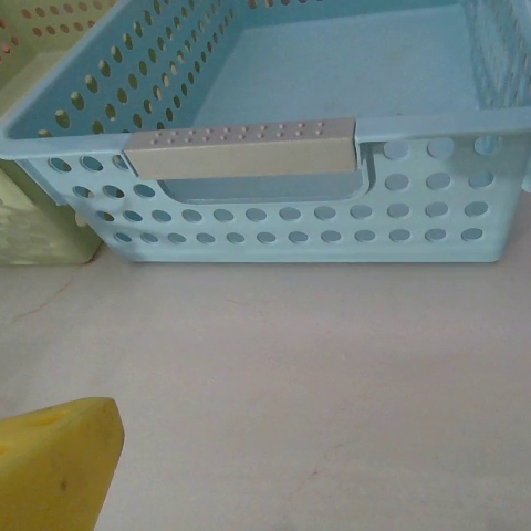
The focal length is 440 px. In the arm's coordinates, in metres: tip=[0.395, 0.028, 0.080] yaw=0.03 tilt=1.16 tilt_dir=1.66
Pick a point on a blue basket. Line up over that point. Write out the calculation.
Blue basket: pixel (212, 129)
Spot straight below the gripper: (364, 492)
Offset right in the image ≈ -0.040 m
Offset up in the image ≈ 0.095 m
Image right, in the arm's axes = (cos(yaw), sin(yaw)) = (cos(0.03), sin(0.03)) = (1.000, 0.030)
Image up, in the arm's axes = (-sin(yaw), cos(yaw)) = (-0.030, 1.000)
Move = offset right * image right + offset up * image up = -0.040 * (1.000, 0.030) + 0.095 * (-0.030, 1.000) = (-0.043, 0.094) m
New position = tip + move = (0.395, 0.028) + (-0.043, 0.094) = (0.352, 0.122) m
Length of the move = sqrt((-0.043)^2 + 0.094^2) = 0.103 m
Lined up before the move (within 0.02 m)? 0.103 >= 0.02, so no
